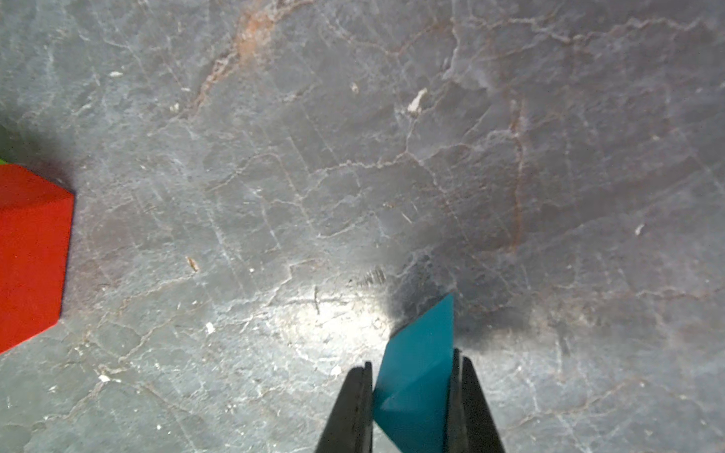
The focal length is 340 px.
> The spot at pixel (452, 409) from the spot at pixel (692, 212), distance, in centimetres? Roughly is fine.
Just about 8 cm.
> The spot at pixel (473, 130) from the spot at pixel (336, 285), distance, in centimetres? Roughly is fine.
Just about 7 cm.
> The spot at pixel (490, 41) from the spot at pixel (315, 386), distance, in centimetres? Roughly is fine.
Just about 13 cm.
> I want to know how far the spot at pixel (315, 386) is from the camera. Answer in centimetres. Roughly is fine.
14 cm, roughly.
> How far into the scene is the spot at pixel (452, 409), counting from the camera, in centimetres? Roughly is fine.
The spot at pixel (452, 409) sits about 8 cm away.
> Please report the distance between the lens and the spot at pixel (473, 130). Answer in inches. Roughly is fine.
Estimated at 4 in.
